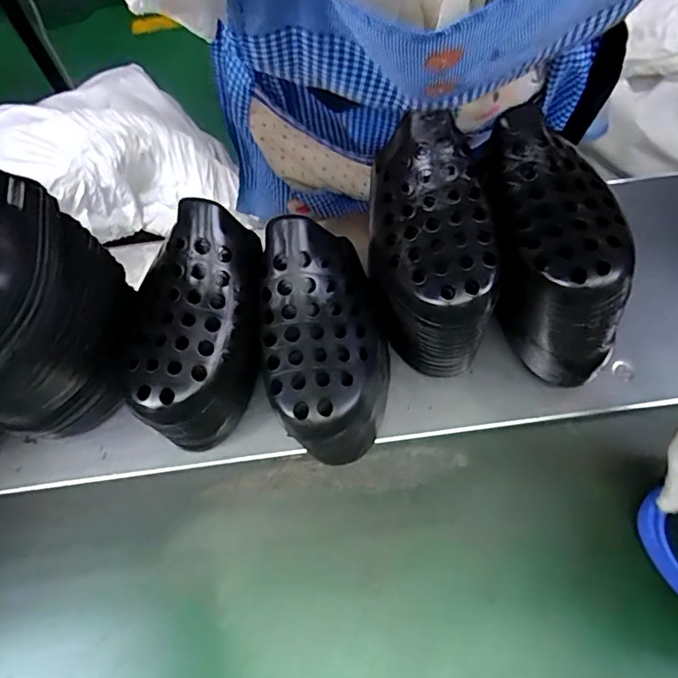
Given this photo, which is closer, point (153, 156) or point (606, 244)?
point (606, 244)

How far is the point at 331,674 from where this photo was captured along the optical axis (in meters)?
0.40

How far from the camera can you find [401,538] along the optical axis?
44.5 centimetres

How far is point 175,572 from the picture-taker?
0.43m

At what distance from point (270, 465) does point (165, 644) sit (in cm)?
15.9

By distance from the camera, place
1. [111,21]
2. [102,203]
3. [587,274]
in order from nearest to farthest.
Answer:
[587,274] → [102,203] → [111,21]

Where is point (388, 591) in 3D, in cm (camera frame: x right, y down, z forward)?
(4.1, 20.9, 42.8)

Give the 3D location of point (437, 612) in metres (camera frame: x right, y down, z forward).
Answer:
(0.082, 0.228, 0.432)

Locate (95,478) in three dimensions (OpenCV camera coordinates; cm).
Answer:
(-21.0, 12.1, 44.6)

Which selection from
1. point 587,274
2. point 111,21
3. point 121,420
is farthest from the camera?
point 111,21

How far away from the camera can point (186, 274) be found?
354 mm

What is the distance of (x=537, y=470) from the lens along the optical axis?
481 mm

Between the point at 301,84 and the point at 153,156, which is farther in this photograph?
the point at 153,156

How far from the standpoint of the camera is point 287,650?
1.307 ft

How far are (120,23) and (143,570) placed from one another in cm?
206.6

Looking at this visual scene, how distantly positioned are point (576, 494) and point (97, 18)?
7.024 ft

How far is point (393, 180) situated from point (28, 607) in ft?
1.48

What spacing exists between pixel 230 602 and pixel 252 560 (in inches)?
1.37

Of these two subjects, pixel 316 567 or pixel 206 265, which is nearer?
pixel 206 265

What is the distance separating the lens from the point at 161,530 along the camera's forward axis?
442 mm

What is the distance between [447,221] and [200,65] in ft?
6.88

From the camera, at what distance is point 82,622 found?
42.0 cm

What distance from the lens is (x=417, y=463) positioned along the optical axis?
462mm
